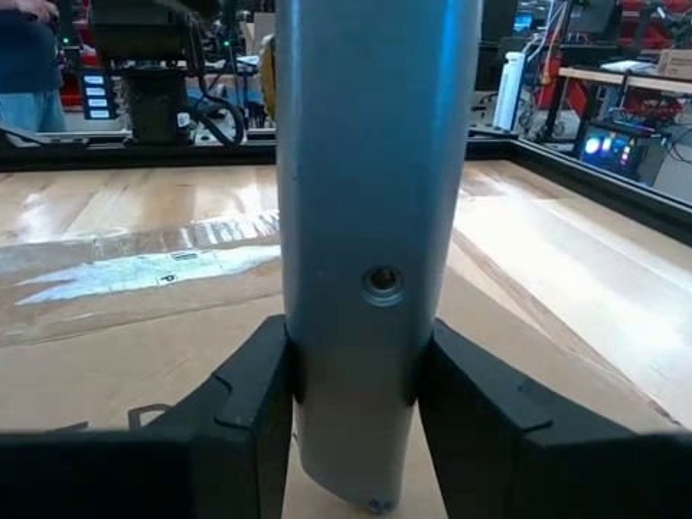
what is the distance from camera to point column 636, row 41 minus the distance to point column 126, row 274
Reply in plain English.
Along the optical axis, point column 636, row 41 lies beyond point column 126, row 274 by 2.84 m.

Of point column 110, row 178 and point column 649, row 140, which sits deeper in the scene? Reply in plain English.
Ranking point column 110, row 178 and point column 649, row 140 by depth, the farther comes out as point column 649, row 140.

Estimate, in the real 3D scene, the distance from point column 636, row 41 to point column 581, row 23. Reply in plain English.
Taking depth into account, point column 636, row 41 and point column 581, row 23 are 0.46 m apart.

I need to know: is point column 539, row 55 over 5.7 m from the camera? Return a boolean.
false

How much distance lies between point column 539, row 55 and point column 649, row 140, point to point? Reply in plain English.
The straight-line distance between point column 539, row 55 and point column 649, row 140 is 1.13 m.

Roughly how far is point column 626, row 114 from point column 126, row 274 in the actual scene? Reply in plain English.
The distance from point column 626, row 114 to point column 126, row 274 is 3.46 m.

